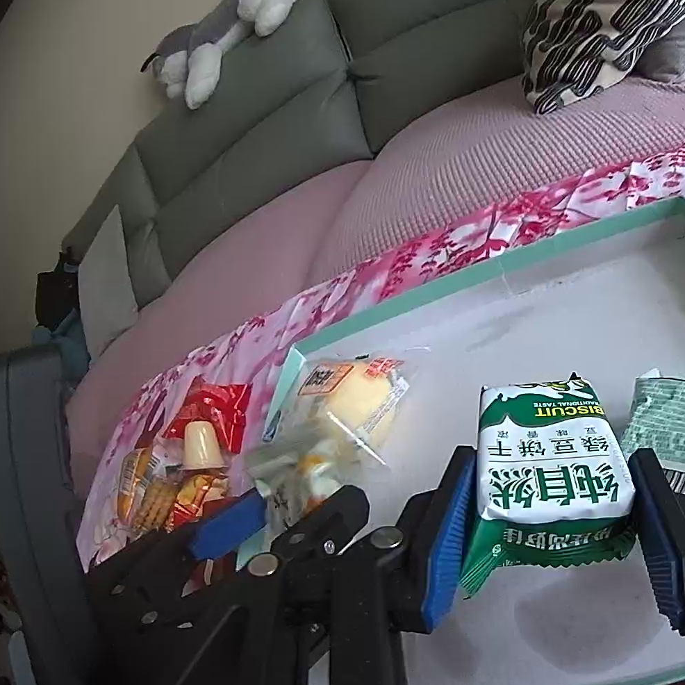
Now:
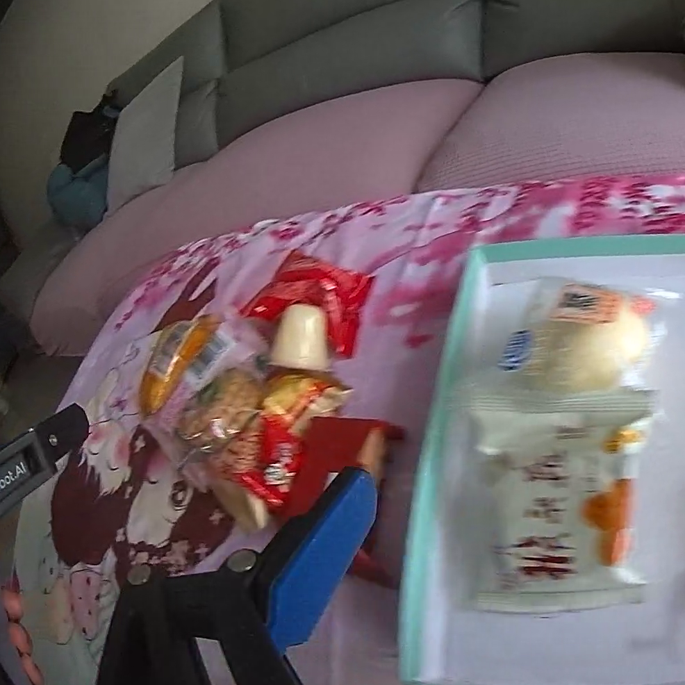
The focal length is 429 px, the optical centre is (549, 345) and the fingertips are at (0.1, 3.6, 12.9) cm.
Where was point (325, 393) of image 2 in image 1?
[213, 484]
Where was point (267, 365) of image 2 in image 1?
[181, 471]
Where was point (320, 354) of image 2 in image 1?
[215, 455]
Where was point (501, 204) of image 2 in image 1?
[339, 291]
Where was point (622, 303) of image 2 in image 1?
[356, 371]
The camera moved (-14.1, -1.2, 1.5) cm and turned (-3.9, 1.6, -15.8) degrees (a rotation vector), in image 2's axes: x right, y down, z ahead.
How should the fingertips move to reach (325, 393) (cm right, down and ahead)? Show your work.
Same point in image 1: (213, 484)
Lens distortion: too large to triangulate
Estimated depth ≈ 20.3 cm
Right of the camera ≈ -11.8 cm
Down from the camera ≈ 2.5 cm
From the fingertips = (right, down, depth) - fingertips = (-11.8, 2.5, 20.3) - (0.1, 3.6, 12.9) = (-11.9, -1.1, 7.4) cm
Between the fingers? no
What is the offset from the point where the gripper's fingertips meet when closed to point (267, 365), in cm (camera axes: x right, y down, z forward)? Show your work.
Same point in image 1: (181, 471)
Lens distortion: too large to triangulate
Estimated depth ≈ 20.3 cm
Right of the camera ≈ -15.9 cm
Down from the camera ≈ 1.1 cm
From the fingertips = (right, down, depth) - fingertips = (-15.9, 1.1, 20.3) - (0.1, 3.6, 12.9) = (-16.0, -2.5, 7.4) cm
Between the fingers? no
